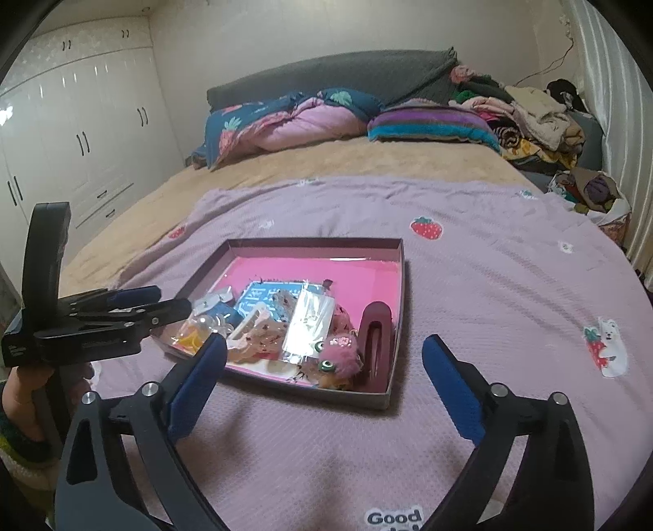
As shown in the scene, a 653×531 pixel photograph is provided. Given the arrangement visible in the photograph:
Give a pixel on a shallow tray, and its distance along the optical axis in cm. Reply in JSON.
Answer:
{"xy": [314, 243], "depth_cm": 38.5}

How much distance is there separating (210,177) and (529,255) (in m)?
1.27

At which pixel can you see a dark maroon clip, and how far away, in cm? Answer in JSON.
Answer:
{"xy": [378, 331], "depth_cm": 24.4}

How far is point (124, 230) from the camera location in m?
0.82

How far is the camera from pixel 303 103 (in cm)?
114.6

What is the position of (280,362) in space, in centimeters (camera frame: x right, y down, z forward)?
(-4.7, 10.2, 25.4)

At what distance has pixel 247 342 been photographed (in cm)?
25.1

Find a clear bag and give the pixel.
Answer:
(310, 323)

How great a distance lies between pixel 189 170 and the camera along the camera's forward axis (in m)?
1.45

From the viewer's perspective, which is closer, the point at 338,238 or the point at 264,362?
the point at 264,362

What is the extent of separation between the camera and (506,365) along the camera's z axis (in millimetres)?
192

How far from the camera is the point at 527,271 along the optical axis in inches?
10.82

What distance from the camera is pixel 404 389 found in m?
0.21

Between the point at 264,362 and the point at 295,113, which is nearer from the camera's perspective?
the point at 264,362

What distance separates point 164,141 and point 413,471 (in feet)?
10.20

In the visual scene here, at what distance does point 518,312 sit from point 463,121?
1.02 m

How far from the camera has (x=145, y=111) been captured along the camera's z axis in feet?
5.67

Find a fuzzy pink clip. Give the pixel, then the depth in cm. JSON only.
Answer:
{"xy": [341, 360], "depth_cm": 19.9}

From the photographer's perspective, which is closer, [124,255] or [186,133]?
[124,255]

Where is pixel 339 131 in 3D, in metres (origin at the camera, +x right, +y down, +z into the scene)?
(0.075, -0.698, 1.144)

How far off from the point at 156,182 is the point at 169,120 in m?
0.78
